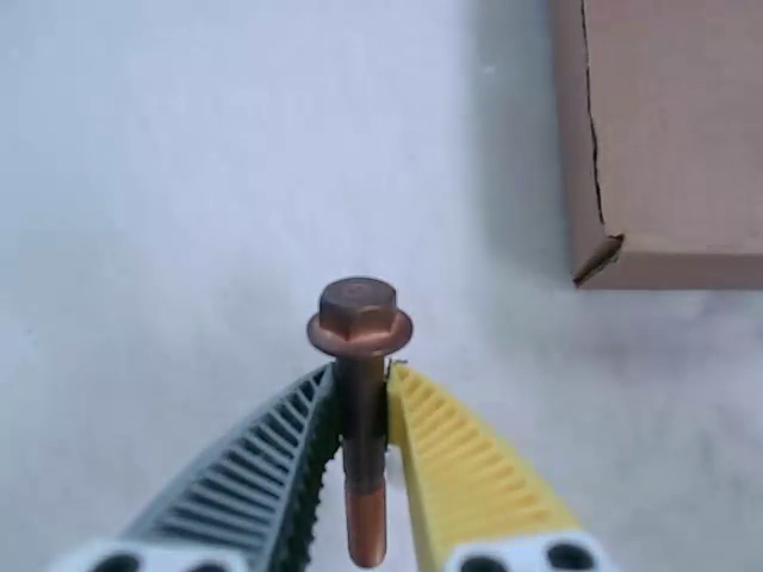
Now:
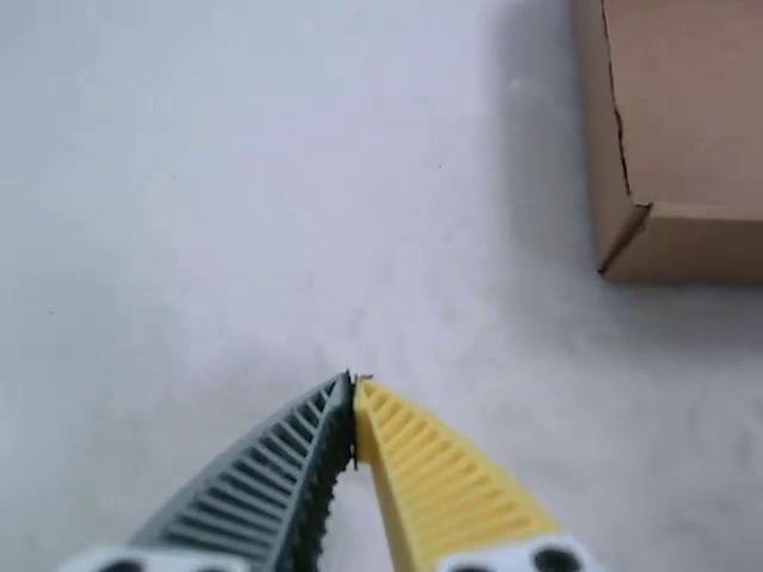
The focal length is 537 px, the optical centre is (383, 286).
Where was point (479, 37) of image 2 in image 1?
[452, 17]
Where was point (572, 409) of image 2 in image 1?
[545, 419]
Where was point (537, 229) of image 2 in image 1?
[512, 235]
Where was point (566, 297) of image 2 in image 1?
[540, 306]
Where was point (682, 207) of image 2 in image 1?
[653, 238]
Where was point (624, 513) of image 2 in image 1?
[591, 517]
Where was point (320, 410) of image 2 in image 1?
on the gripper
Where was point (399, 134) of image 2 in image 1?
[371, 132]
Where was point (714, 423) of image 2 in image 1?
[678, 429]
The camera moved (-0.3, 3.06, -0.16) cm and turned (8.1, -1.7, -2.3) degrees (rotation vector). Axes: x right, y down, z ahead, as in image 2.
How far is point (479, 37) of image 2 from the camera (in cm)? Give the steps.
Same point in image 1: (452, 17)
Lens distortion: small
With the camera's turn undone = (452, 17) rotated by (-8.1, 1.7, 2.3) degrees = (473, 108)
Parallax in y = 108 - 37 = 71 px
Pixels from centre = 108 - 286 = -178 px
Depth = (focal length * move down - pixels from centre * move ahead) / parallax = (537 * 3.06 - (-178) * (-0.16)) / 71 = (1643.22 - 28.48) / 71 = 1614.74 / 71 = 22.7 cm
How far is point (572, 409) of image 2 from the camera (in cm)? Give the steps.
Same point in image 1: (545, 419)
Lens distortion: small
With the camera's turn undone = (545, 419) rotated by (-8.1, 1.7, 2.3) degrees = (563, 512)
Parallax in y = 512 - 409 = 103 px
Pixels from centre = 512 - 286 = 226 px
Depth = (focal length * move down - pixels from centre * move ahead) / parallax = (537 * 3.06 - 226 * (-0.16)) / 103 = (1643.22 - (-36.16)) / 103 = 1679.38 / 103 = 16.3 cm
